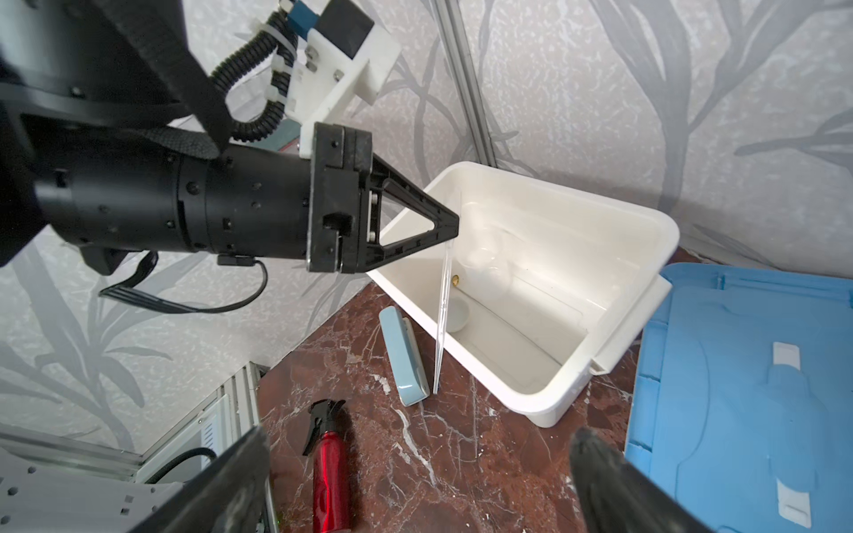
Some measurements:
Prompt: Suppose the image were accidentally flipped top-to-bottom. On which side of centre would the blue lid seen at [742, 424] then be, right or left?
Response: right

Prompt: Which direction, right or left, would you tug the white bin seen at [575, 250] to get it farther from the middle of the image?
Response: right

